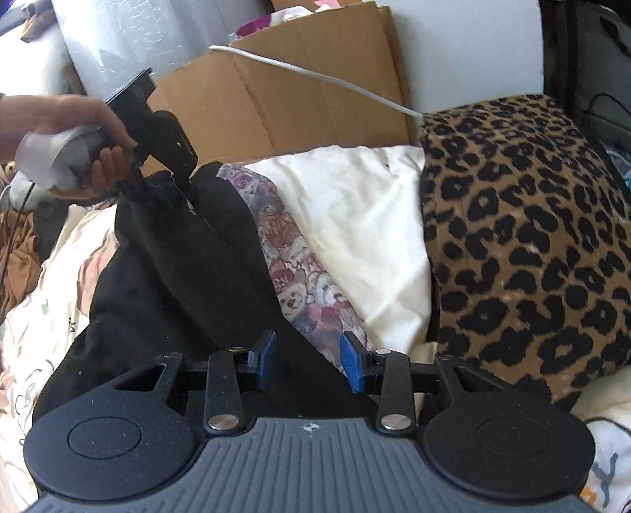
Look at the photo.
Depth of the spot at (x=532, y=422) from the viewer? No need to be exact. -> 5 cm
Depth of the spot at (x=243, y=263) from the viewer? No need to be exact. -> 27 cm
Depth of the spot at (x=213, y=486) from the viewer? No need to be exact. -> 4 cm
